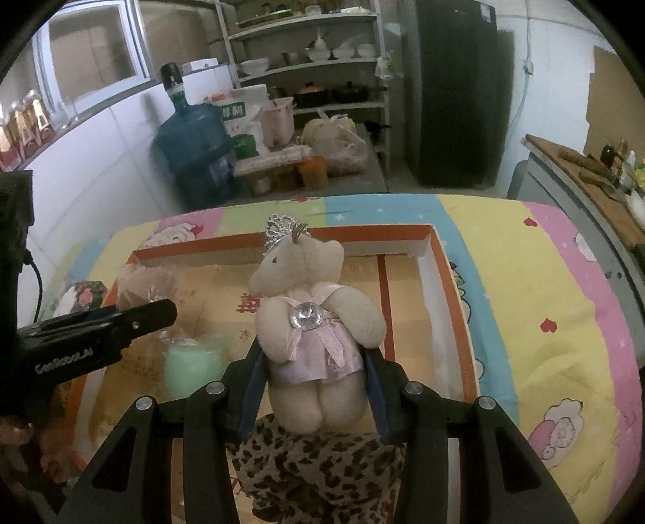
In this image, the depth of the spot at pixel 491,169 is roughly 1498 millimetres.
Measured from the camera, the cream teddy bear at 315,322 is 106 millimetres away.
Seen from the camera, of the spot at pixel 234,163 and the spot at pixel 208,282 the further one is the spot at pixel 234,163.
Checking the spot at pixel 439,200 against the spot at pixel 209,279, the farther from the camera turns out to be the spot at pixel 439,200.
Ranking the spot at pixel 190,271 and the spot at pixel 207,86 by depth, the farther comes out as the spot at pixel 207,86.
